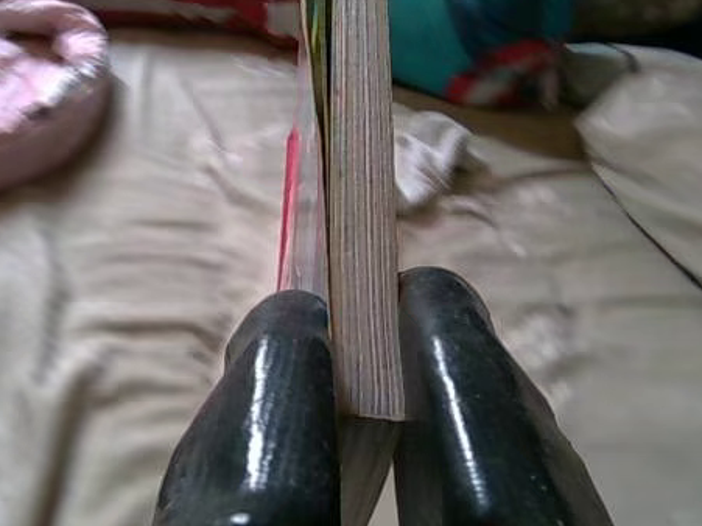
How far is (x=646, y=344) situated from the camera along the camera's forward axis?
0.479m

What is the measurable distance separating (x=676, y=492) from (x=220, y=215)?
412 millimetres

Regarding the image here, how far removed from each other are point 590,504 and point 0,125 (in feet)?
2.018

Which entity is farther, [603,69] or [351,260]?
[603,69]

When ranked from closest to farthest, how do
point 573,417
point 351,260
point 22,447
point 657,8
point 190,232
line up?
1. point 351,260
2. point 22,447
3. point 573,417
4. point 190,232
5. point 657,8

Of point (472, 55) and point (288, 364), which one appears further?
point (472, 55)

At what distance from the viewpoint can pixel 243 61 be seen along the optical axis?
84.7 centimetres

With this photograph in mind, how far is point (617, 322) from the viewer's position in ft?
1.638

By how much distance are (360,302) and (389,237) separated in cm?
1.2

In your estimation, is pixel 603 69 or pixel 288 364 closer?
pixel 288 364

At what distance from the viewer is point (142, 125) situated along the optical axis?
69.6 centimetres

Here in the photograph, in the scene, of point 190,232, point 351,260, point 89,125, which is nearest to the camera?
point 351,260

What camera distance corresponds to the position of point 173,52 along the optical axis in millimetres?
858

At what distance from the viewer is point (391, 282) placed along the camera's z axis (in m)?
0.088

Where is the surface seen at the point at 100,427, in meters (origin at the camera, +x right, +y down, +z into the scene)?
(-0.153, 0.100, 0.368)

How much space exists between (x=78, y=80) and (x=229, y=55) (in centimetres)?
26.5

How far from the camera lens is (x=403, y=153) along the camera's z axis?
656 millimetres

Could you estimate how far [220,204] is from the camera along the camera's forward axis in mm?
587

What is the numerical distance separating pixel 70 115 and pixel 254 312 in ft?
2.021

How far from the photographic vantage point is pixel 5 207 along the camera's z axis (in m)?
0.541

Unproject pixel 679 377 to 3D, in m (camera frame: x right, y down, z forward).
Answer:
(0.231, 0.081, 0.452)

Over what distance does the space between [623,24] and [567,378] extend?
0.717m

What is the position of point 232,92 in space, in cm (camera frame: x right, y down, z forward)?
(-15.1, -21.4, 78.0)
